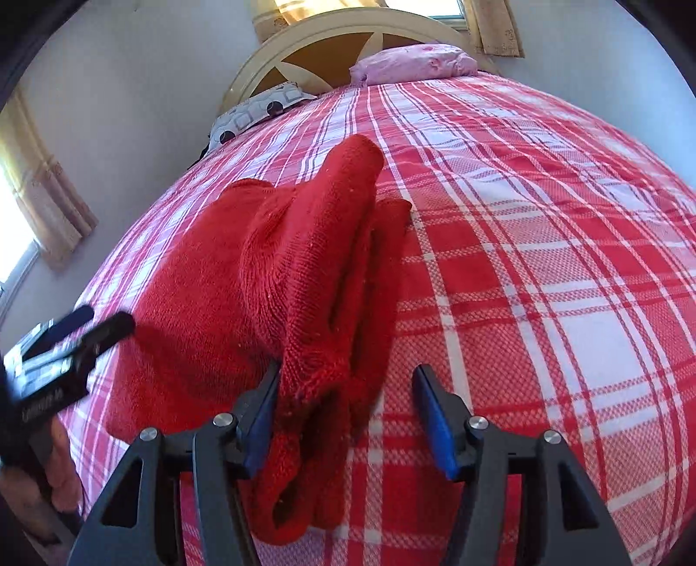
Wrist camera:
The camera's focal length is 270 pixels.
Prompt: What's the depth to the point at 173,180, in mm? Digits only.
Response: 1612

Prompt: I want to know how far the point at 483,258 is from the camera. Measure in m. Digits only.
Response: 0.146

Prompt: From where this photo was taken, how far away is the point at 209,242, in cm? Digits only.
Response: 18.1

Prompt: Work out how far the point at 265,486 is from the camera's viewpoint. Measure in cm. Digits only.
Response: 7.8

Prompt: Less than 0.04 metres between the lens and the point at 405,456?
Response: No.

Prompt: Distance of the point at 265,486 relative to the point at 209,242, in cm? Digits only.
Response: 17.1

